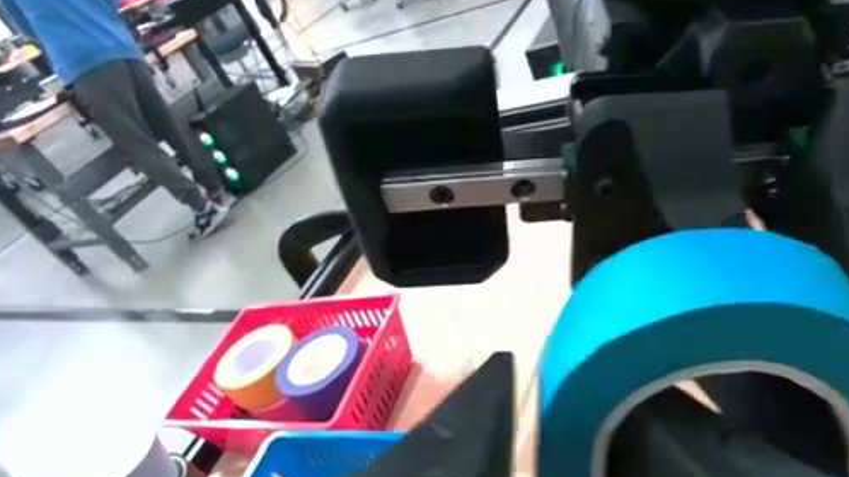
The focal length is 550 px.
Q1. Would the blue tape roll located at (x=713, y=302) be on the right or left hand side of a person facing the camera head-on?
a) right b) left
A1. b)

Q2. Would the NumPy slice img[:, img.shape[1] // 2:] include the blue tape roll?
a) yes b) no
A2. a)

